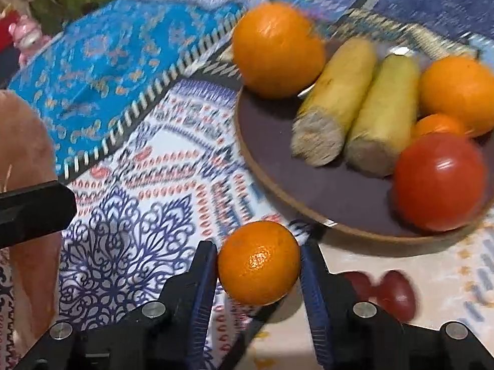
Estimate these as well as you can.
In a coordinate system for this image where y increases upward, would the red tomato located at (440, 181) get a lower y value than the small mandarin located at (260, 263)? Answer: no
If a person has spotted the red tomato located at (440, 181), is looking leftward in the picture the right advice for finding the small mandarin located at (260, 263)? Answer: yes
